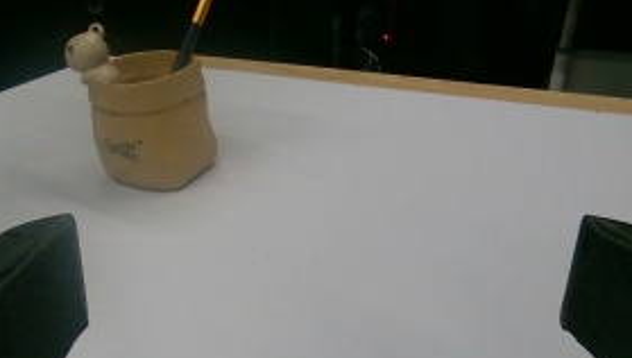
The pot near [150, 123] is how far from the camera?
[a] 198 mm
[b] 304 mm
b
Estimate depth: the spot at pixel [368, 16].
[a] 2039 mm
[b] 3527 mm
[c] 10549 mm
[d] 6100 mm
a
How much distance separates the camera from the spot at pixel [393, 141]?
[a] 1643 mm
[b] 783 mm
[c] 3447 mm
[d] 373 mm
d
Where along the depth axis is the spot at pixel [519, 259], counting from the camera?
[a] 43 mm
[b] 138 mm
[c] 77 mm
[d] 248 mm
d
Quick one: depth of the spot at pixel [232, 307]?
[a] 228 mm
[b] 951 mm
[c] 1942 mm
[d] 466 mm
a
